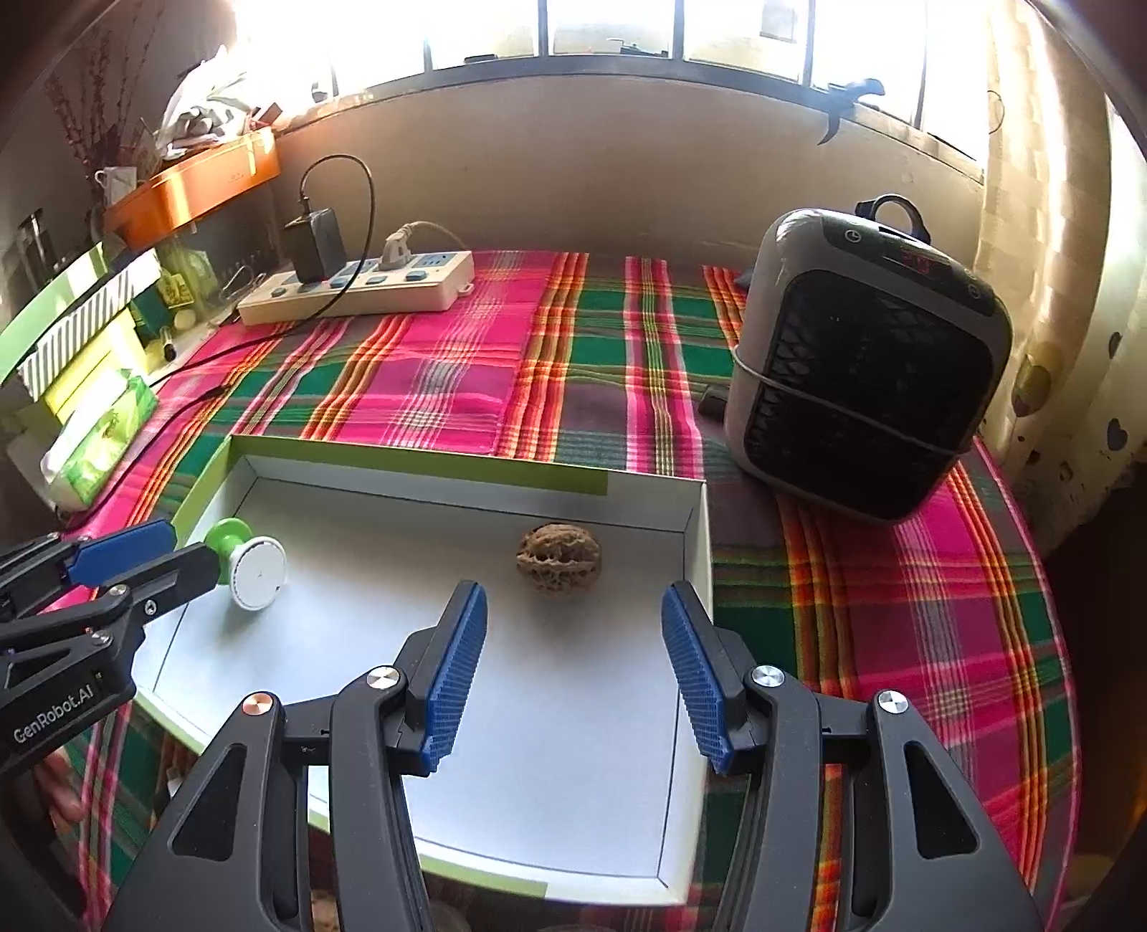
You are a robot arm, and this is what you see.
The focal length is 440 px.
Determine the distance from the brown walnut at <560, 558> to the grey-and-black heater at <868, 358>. The real-world distance between the brown walnut at <560, 558> and the grey-and-black heater at <868, 358> is approximately 0.138 m.
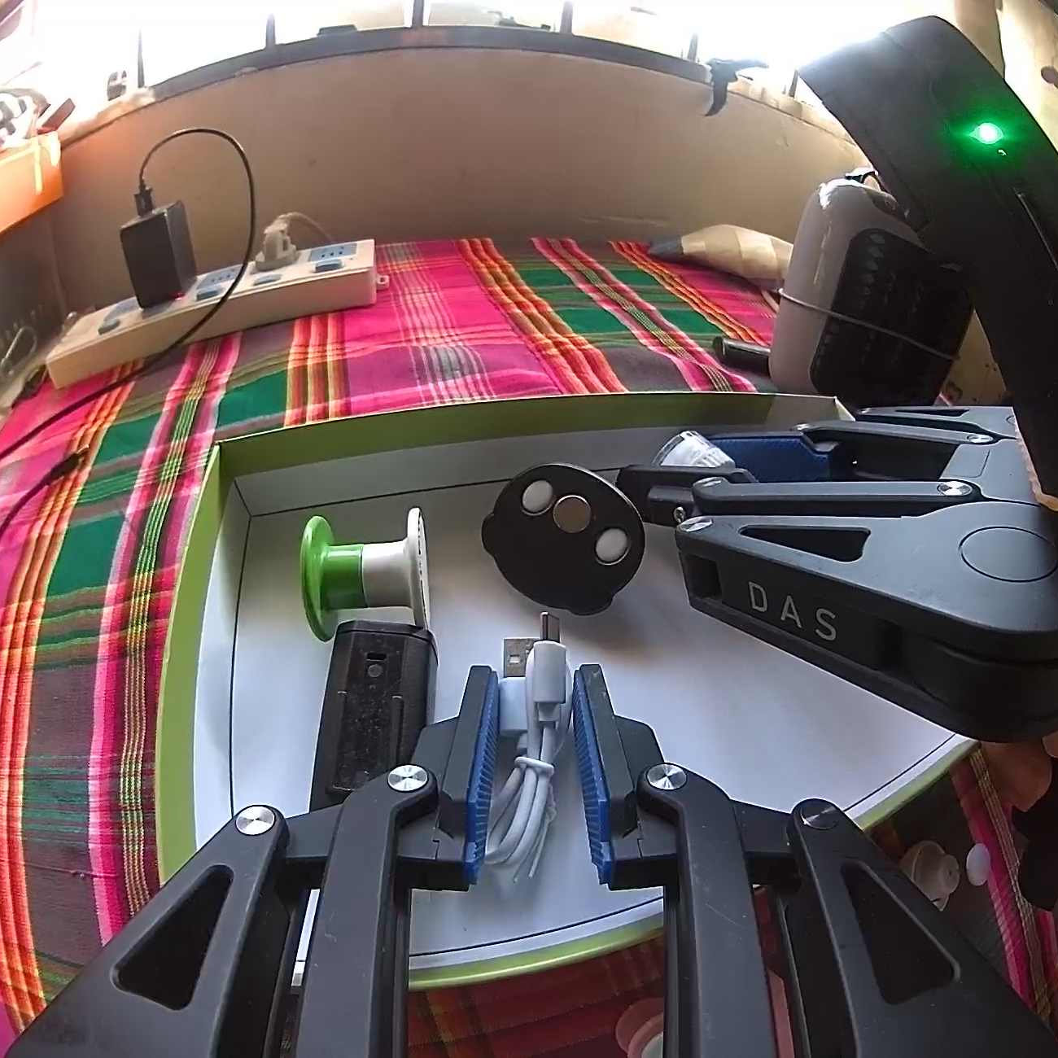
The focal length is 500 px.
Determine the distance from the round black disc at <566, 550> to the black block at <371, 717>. The real-world distance between the round black disc at <566, 550> and the black block at <371, 717> is approximately 0.069 m.
